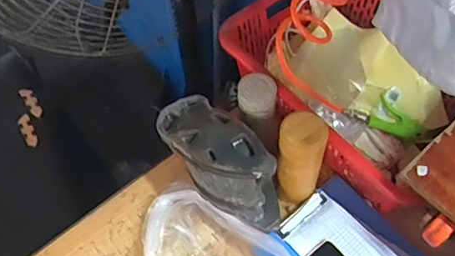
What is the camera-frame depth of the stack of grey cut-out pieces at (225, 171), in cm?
86.3
